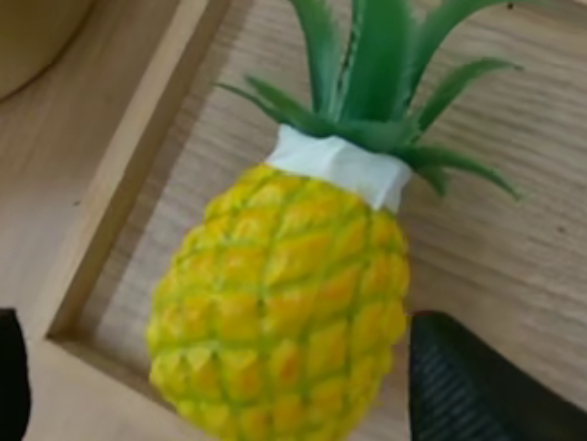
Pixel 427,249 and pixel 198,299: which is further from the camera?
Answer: pixel 427,249
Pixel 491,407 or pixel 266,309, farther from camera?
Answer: pixel 266,309
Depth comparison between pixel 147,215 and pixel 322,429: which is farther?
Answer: pixel 147,215
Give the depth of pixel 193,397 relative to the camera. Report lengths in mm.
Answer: 150
